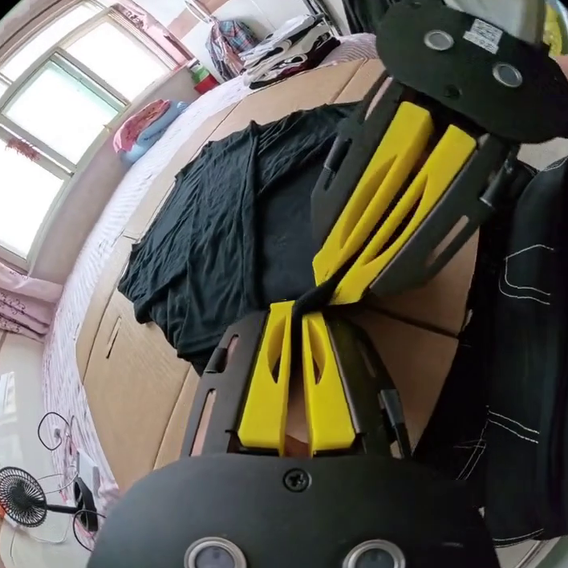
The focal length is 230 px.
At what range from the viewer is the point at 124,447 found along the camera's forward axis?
12.26 inches

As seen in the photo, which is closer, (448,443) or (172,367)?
(448,443)

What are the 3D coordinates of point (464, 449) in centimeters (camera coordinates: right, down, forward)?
(17.2, 15.3, 13.4)

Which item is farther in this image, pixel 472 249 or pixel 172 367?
pixel 172 367

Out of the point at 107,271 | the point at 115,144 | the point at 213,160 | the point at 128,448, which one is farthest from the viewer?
the point at 115,144

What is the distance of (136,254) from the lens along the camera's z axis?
23.11 inches

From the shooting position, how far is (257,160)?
406mm

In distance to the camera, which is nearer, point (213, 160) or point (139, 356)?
point (139, 356)

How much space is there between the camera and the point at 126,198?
1240 millimetres

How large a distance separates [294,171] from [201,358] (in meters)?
0.304

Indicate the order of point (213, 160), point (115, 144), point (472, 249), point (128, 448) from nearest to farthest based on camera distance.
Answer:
point (472, 249) < point (128, 448) < point (213, 160) < point (115, 144)

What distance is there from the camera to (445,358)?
6.29 inches

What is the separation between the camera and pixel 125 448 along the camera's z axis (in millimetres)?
308

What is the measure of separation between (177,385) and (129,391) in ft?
0.589

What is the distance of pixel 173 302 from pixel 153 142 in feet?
7.021

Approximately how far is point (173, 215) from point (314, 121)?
0.397 m

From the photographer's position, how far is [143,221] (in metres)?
0.697

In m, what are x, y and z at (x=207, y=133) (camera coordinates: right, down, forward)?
(-0.310, -0.613, 0.782)

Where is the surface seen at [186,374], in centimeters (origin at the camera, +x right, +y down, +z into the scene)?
(-14.2, 12.7, 29.2)

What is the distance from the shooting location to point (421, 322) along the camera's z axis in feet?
0.601

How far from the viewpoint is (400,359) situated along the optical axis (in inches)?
7.07

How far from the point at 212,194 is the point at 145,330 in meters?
0.308

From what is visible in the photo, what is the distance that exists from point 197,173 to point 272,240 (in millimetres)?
445
